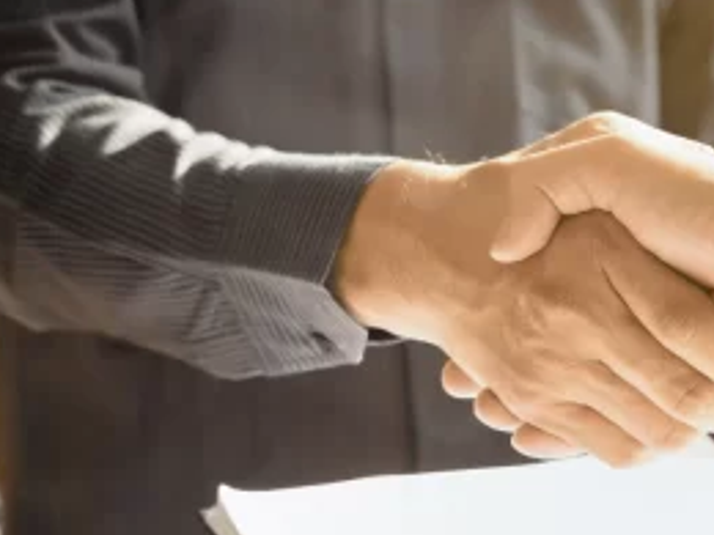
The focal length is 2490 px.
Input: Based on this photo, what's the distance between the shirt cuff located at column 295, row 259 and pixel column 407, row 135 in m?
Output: 0.143 m
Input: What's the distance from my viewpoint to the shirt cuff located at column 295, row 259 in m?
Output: 1.044 m
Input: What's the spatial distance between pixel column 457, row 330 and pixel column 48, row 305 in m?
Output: 0.184 m
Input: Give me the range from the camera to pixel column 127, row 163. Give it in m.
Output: 1.058 m
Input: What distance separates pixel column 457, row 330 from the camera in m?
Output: 1.081 m
